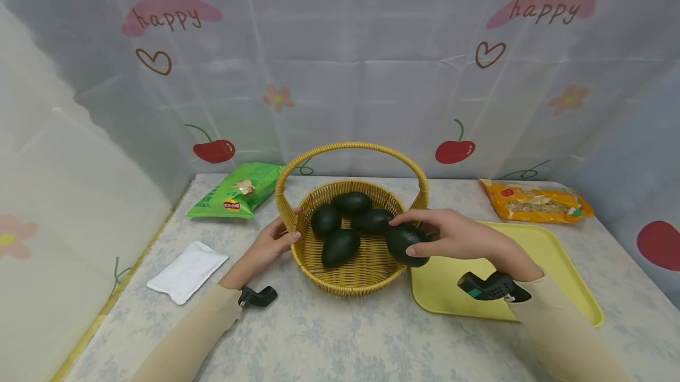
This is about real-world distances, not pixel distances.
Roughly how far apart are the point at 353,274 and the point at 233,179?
363 mm

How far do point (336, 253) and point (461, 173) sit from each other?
1.432 ft

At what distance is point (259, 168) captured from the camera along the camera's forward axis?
2.035 ft

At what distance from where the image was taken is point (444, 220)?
0.348 meters

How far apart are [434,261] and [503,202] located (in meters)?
0.249

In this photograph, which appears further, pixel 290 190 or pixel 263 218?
pixel 290 190

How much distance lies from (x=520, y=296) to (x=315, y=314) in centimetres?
30.8

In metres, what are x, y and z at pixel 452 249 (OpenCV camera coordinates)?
(0.150, 0.086, 0.332)

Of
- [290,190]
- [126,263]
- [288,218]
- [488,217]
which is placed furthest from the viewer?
[290,190]

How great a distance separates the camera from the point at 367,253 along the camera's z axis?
521mm

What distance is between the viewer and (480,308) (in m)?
0.430

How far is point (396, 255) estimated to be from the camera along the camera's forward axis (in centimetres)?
40.5

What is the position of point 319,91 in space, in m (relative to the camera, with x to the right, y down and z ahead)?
(-0.038, -0.229, 0.526)

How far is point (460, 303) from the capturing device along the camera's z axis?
0.440m

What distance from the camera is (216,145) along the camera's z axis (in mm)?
650

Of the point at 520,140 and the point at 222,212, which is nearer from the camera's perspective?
the point at 222,212

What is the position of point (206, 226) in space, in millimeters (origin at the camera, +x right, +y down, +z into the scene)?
(-301, 91, 582)

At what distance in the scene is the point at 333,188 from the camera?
581mm

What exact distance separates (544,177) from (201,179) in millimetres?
937

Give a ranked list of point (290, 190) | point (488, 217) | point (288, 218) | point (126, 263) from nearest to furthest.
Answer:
point (288, 218)
point (126, 263)
point (488, 217)
point (290, 190)

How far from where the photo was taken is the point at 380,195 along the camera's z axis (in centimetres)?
56.5

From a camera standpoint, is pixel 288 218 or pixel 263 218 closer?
pixel 288 218

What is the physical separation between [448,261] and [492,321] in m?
0.118
